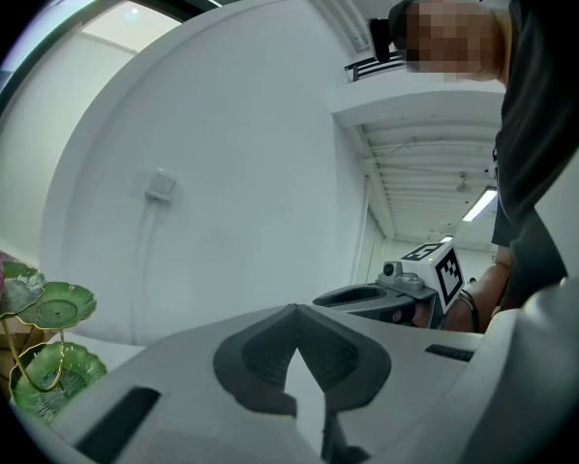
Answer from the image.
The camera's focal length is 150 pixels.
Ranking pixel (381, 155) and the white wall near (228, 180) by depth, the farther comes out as pixel (381, 155).
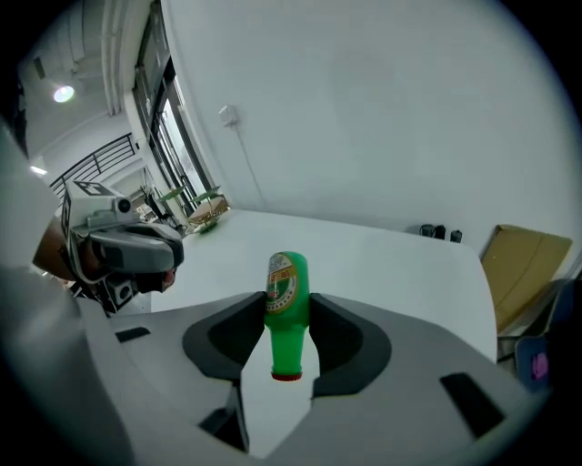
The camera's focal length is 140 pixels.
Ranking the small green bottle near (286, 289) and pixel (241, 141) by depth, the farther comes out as pixel (241, 141).
